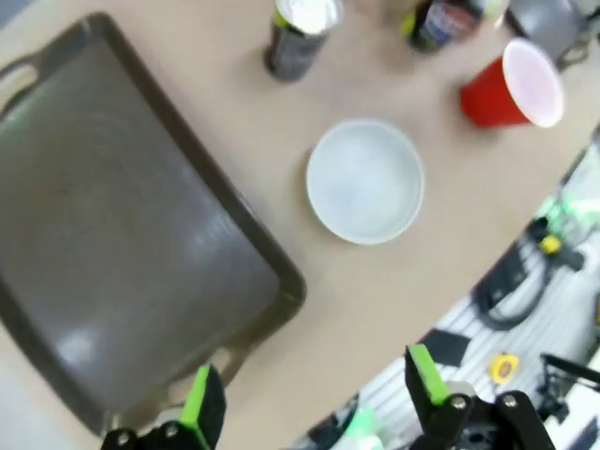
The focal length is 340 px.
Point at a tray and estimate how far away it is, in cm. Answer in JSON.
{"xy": [141, 267], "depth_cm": 29.9}
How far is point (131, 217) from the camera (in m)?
0.297
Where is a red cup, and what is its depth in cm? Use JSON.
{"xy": [517, 91], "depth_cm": 26.9}
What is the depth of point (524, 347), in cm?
57.4
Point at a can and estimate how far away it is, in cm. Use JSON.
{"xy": [303, 23], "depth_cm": 21.7}
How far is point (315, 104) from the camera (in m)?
0.333
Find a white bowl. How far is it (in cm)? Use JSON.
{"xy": [366, 178], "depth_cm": 34.3}
